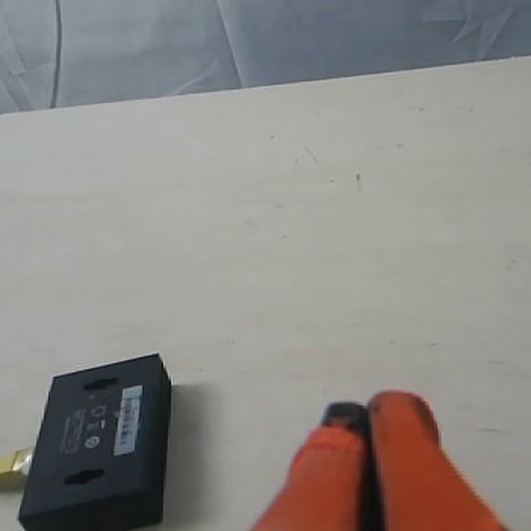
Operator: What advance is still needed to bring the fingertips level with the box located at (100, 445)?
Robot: Looks like 182 millimeters.
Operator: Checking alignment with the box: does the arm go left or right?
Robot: I'd say left.
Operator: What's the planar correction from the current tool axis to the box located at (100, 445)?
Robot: Move the gripper 116 millimeters to the left and 120 millimeters down.
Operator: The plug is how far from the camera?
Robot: Around 347 millimeters.
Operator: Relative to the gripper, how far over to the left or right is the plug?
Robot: My estimate is 165 millimeters to the left.
